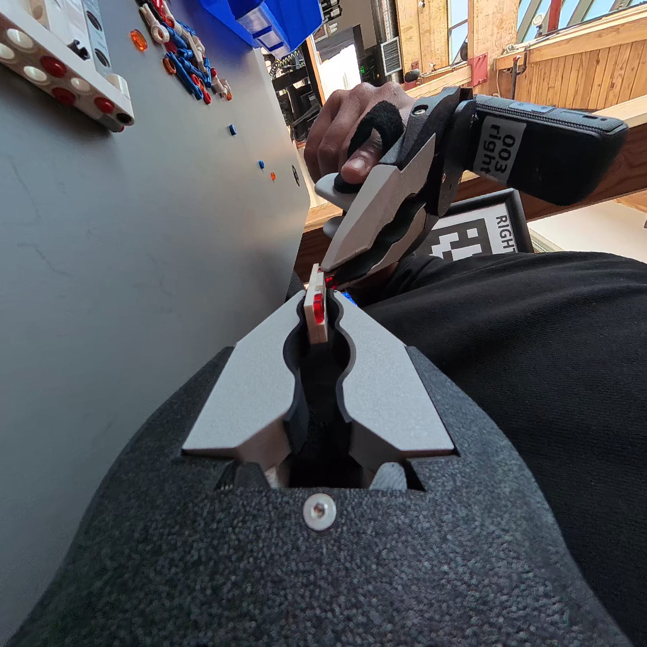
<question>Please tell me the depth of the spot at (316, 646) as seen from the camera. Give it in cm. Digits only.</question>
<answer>3.6</answer>
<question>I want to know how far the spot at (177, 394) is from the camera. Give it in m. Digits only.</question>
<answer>0.079</answer>
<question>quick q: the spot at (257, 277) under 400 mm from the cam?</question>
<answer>yes</answer>
